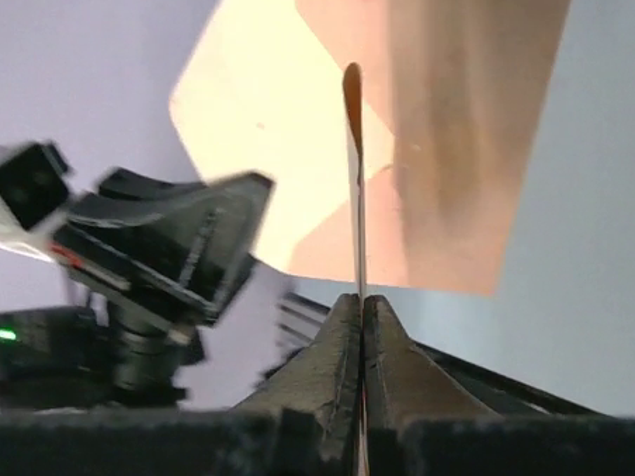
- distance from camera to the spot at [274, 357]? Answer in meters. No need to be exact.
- Seen from the camera, the spot at [274, 357] lies at a depth of 0.96 meters.
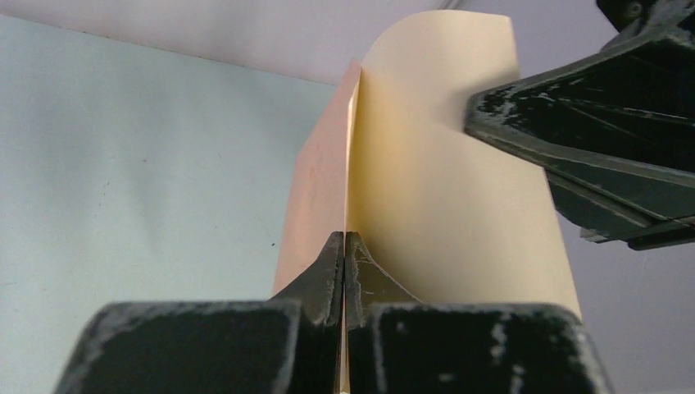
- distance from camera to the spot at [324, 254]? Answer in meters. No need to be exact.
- Seen from the camera, the spot at [324, 254] lies at a depth of 0.12 meters.
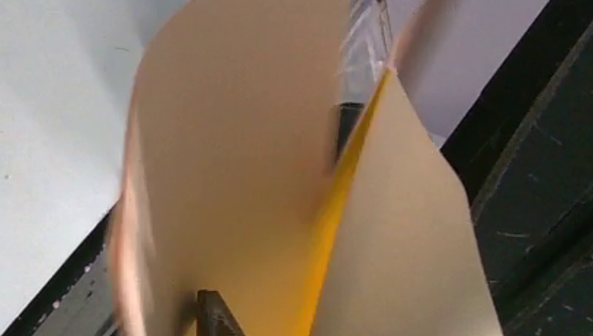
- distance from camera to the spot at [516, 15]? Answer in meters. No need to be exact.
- Seen from the camera, the spot at [516, 15] lies at a depth of 0.68 meters.
